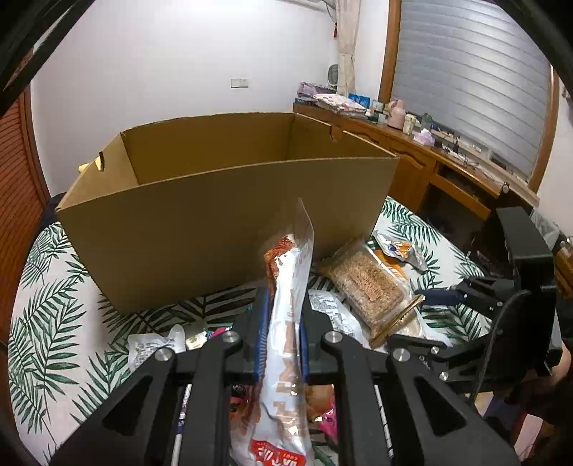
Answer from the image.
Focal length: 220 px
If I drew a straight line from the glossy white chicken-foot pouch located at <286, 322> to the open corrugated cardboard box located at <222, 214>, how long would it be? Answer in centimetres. 8.5 centimetres
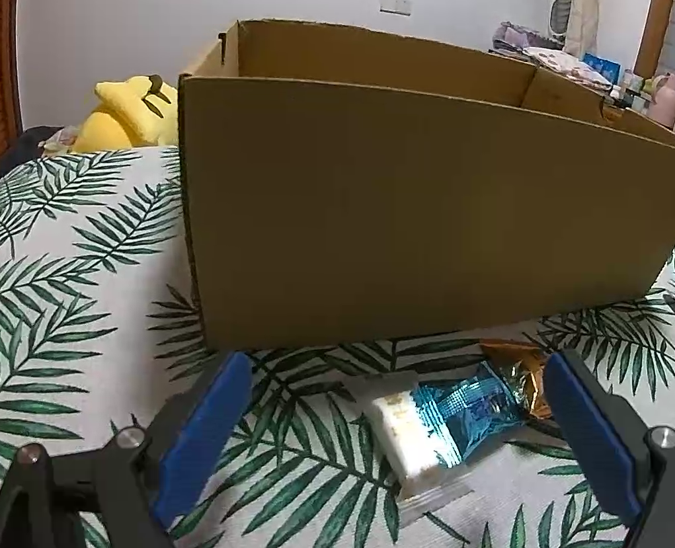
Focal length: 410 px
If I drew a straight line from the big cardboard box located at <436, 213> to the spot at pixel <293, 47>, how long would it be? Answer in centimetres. 23.8 centimetres
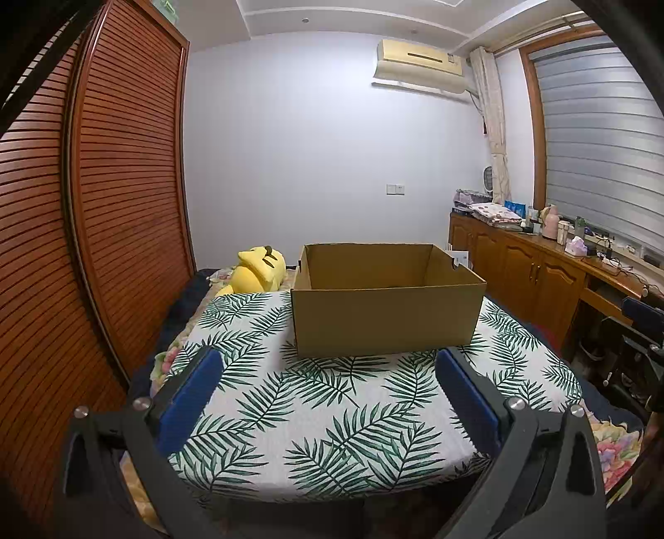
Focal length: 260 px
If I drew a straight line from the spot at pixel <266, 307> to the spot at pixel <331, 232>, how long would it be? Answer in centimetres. 176.0 centimetres
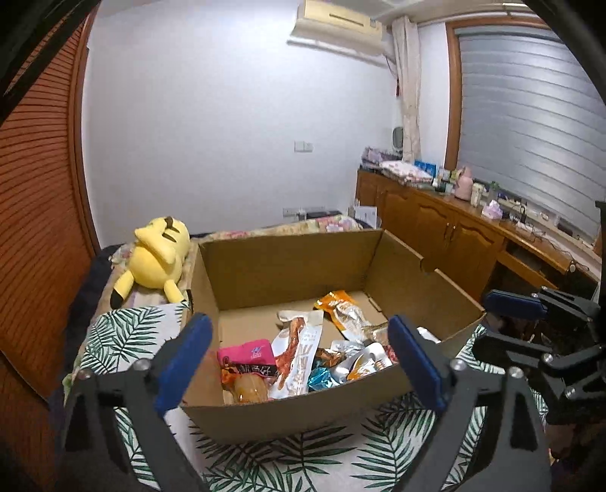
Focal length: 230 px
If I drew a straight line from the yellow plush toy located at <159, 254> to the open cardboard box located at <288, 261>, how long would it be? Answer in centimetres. 61.6 centimetres
